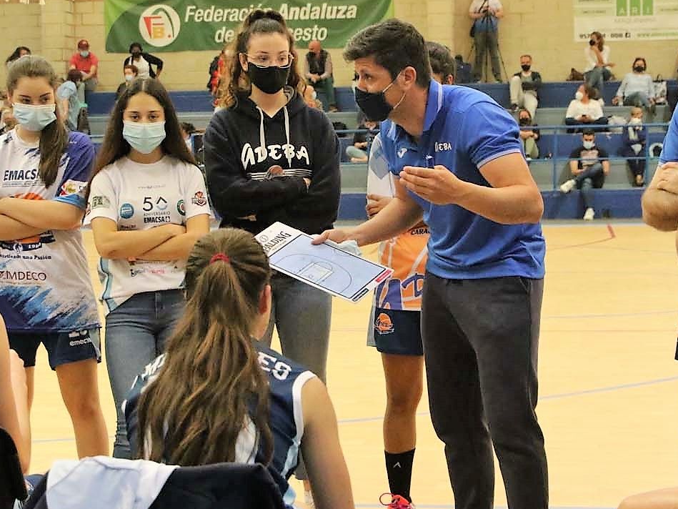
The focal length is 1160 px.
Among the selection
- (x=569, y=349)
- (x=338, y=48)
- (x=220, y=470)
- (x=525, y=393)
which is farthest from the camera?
(x=338, y=48)

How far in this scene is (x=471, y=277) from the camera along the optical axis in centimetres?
358

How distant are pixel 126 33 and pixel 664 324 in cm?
1390

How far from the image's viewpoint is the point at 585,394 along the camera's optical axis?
6.52m

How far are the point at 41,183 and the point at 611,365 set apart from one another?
13.9ft

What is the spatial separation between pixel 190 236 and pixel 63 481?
7.06ft

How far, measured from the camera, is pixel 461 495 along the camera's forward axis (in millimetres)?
3860

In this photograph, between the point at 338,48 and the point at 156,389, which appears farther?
the point at 338,48

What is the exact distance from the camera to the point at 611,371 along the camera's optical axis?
23.4ft

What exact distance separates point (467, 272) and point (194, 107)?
15938 mm

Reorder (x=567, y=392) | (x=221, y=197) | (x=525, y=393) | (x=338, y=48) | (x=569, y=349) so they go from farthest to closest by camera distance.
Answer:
(x=338, y=48), (x=569, y=349), (x=567, y=392), (x=221, y=197), (x=525, y=393)

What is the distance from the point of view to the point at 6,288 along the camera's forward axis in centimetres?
425

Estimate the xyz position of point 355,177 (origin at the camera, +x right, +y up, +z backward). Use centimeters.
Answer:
(25, 116, -1754)

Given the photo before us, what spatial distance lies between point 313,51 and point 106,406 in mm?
12453

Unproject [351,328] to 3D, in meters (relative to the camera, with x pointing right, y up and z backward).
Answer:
(0.09, -0.57, -8.94)

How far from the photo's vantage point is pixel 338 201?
443 cm

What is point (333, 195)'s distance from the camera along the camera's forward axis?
4344 mm

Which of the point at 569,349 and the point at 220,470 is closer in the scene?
the point at 220,470

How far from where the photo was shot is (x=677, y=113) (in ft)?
11.0

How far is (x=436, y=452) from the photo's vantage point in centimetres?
543

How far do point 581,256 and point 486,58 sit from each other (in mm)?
7641

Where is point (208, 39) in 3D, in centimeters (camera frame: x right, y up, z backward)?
(-228, 376, -2026)
